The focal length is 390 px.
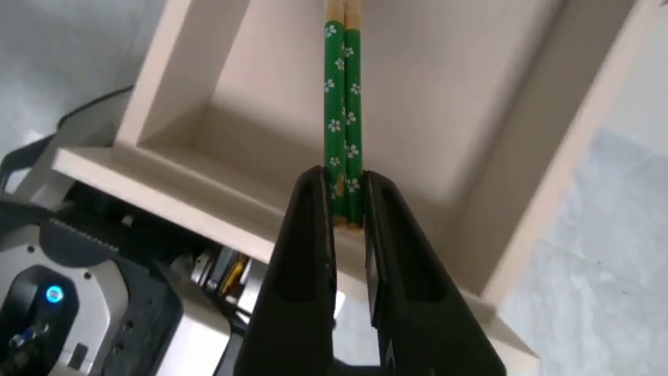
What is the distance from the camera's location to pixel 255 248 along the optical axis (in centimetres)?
29.3

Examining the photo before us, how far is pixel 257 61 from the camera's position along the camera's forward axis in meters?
0.450

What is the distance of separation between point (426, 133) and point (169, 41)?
285mm

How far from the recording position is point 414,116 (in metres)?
0.453

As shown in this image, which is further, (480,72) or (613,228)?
(613,228)

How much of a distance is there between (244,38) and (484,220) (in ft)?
1.081

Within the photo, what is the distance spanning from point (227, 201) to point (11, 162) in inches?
20.46

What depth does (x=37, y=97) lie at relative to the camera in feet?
2.651

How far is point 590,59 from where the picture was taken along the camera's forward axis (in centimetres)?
33.4

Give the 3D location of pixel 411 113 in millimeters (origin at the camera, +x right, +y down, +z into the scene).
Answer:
(88, -85, 453)

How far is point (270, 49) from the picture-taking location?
0.446 metres

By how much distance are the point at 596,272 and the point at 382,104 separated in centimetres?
75.8

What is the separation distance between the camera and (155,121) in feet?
1.137

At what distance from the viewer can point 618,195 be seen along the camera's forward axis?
859 millimetres

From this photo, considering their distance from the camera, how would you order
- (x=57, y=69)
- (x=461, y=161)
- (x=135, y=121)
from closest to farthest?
(x=135, y=121) → (x=461, y=161) → (x=57, y=69)

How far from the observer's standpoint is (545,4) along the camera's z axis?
0.421 m

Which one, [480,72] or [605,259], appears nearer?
[480,72]

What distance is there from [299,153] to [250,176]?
6.4cm

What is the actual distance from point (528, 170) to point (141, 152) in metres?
0.339

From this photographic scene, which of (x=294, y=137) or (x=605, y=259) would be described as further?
(x=605, y=259)

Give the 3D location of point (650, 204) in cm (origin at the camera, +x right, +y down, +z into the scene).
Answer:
(67.6, 3.6, 86.0)

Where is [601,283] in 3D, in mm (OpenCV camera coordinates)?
(608, 218, 908)

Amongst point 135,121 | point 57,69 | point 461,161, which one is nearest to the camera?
point 135,121
